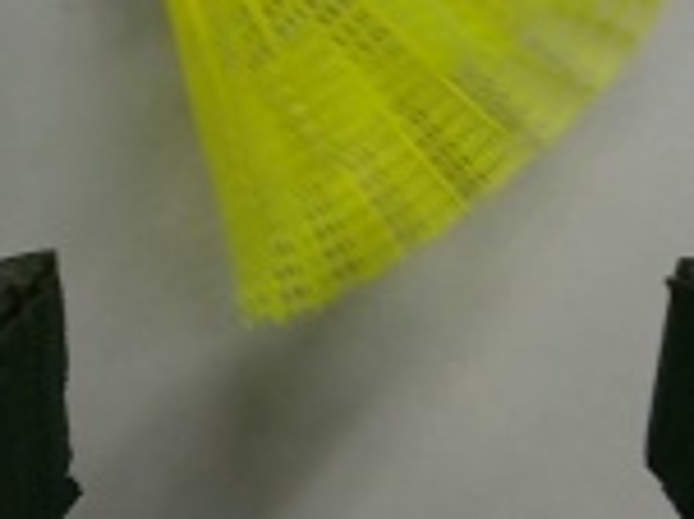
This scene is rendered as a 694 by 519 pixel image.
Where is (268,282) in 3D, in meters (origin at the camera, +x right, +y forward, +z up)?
(-0.011, 0.143, -0.003)

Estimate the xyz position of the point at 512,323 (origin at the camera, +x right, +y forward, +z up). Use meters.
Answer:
(0.026, 0.158, -0.010)

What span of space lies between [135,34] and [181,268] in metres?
0.04

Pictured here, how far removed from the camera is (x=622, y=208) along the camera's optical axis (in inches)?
6.37

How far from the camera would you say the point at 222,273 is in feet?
0.49

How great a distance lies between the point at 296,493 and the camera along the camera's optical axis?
152 millimetres

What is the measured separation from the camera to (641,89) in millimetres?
162

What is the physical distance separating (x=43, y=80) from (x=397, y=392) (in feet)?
0.23

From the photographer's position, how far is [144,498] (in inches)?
5.81

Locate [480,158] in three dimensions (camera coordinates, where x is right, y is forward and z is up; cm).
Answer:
(2.0, 15.4, 1.5)

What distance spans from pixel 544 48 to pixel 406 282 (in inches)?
1.64

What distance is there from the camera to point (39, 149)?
146 millimetres

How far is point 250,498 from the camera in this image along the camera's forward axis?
151 mm

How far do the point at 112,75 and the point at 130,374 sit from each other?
45 mm

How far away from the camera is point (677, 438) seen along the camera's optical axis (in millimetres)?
103

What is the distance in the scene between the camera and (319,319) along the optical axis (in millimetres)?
153

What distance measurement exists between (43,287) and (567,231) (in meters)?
0.09

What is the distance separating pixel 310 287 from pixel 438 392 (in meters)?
0.03
